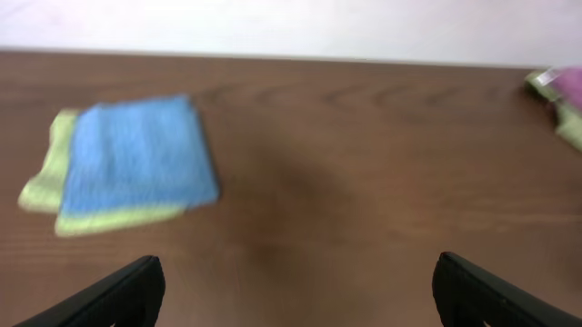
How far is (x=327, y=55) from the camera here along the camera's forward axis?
57.4cm

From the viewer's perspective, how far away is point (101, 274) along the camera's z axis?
31.7cm

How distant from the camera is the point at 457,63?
621 millimetres

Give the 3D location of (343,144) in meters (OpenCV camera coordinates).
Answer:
(0.078, -0.030, 0.460)

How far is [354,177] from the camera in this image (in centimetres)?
43.1

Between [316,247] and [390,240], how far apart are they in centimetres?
10.1

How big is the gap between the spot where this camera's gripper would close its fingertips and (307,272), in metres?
0.274

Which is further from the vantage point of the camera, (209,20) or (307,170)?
(209,20)

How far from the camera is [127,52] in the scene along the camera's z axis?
0.500 meters

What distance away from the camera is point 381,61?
585mm

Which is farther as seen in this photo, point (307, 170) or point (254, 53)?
point (254, 53)

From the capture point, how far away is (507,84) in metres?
0.602

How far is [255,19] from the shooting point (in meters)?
0.505

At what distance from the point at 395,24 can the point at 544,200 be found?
0.389 metres

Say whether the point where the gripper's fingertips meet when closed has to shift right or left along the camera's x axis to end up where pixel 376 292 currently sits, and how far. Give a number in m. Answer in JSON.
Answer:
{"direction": "right", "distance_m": 0.100}

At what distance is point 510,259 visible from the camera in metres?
0.399

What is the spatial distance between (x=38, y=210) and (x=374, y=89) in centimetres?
52.2

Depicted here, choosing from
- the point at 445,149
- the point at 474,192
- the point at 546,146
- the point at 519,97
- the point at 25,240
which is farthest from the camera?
the point at 519,97

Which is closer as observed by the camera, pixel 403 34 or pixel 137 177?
pixel 137 177

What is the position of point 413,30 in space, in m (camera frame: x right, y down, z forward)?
(0.229, -0.256, 0.561)

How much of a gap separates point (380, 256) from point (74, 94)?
0.496 m

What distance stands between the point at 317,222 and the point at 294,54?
33.6 cm

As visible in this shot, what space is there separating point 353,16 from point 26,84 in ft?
1.743

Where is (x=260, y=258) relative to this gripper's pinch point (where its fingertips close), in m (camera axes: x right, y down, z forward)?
(-0.038, 0.079, 0.257)

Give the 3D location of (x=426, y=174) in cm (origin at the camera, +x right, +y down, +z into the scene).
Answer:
(20.5, 1.6, 45.2)

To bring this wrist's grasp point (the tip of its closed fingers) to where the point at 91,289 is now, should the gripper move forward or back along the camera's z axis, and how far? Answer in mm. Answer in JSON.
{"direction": "back", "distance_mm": 25}

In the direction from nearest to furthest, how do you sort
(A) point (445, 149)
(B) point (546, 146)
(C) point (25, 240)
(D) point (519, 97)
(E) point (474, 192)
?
(C) point (25, 240) → (E) point (474, 192) → (A) point (445, 149) → (B) point (546, 146) → (D) point (519, 97)
